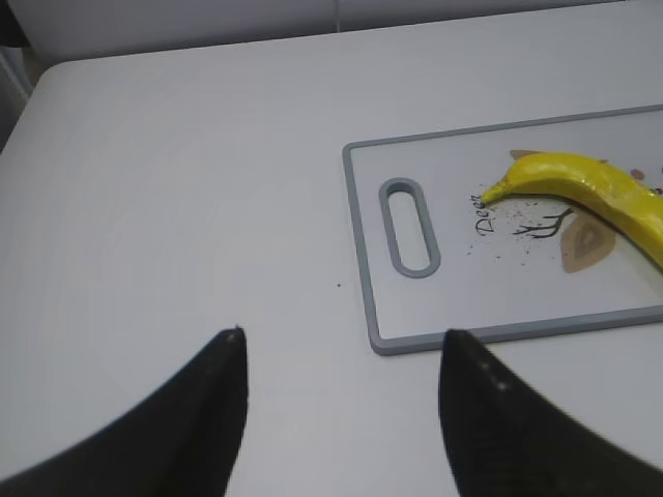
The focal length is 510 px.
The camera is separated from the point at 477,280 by 0.399 m.
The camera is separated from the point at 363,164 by 0.488 m.
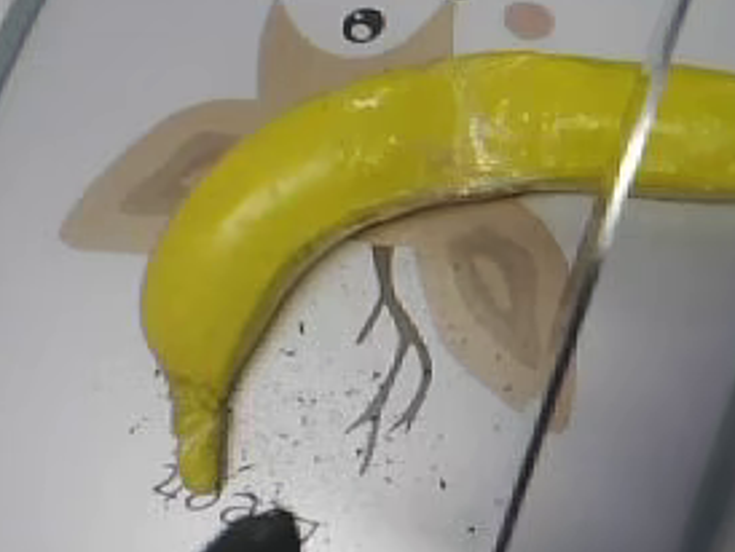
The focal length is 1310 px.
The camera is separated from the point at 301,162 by 0.312 m.
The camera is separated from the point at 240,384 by 0.338 m.
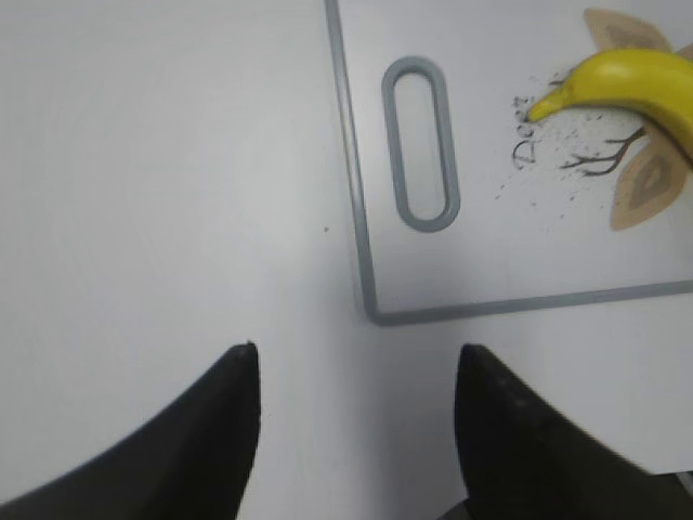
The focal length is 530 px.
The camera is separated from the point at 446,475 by 0.348 m.
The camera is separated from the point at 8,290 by 0.335 m.
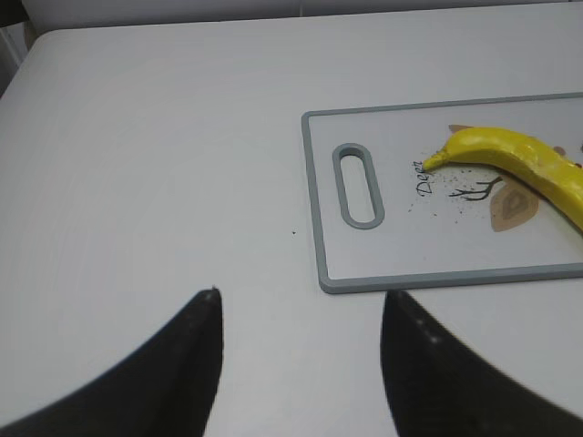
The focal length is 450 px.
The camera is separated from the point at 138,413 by 0.065 m.
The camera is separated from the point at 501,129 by 0.432 m.
